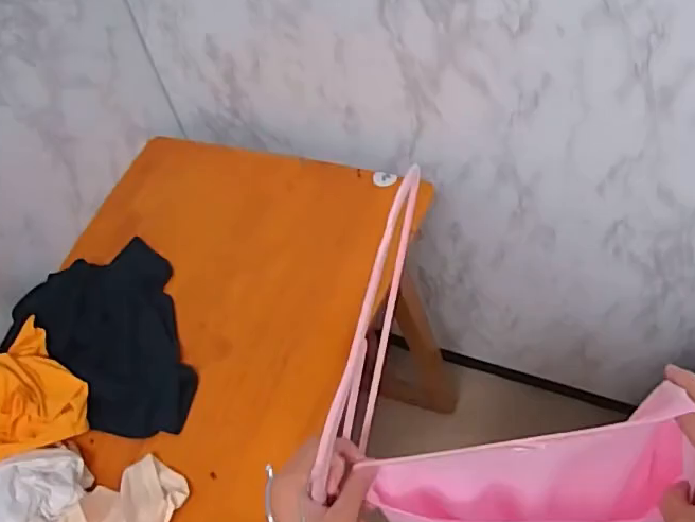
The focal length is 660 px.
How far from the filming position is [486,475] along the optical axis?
48.0 cm

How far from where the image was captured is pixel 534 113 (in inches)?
35.13

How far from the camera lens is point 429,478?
19.21 inches

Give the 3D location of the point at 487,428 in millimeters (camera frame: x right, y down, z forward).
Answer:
(347, 419, 1573)

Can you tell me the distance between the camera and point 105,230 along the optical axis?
1.065m

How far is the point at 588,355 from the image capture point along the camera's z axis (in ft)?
4.337

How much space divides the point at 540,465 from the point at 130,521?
53.3cm

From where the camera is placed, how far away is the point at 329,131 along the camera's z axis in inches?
44.55

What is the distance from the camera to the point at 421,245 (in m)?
1.307

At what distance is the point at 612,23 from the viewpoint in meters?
0.719

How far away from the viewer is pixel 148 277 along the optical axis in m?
1.001

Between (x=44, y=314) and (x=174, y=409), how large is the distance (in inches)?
11.24

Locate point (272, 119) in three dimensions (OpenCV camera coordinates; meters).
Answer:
(-0.142, -0.257, 1.165)

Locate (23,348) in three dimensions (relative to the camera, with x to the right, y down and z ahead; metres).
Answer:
(-0.509, 0.107, 0.916)
